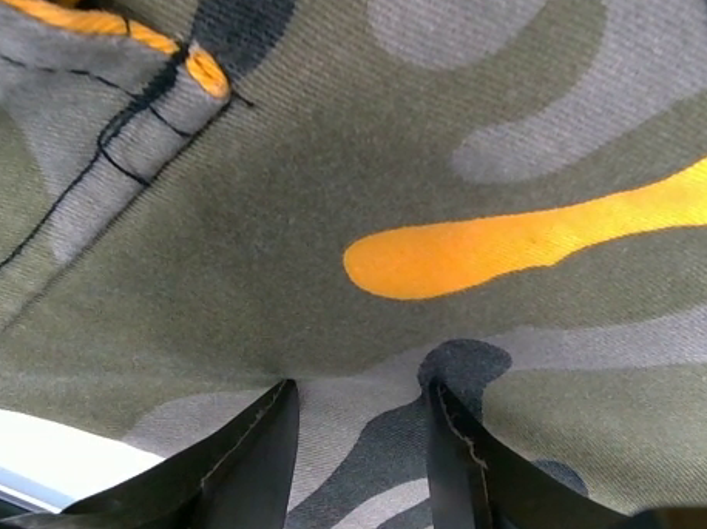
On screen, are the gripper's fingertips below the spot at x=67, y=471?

No.

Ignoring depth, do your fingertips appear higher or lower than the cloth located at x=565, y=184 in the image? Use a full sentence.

The fingertips are lower in the image.

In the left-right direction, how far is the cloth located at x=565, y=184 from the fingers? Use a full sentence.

To line the gripper up with the cloth located at x=565, y=184, it needs to move 1.2 inches right.

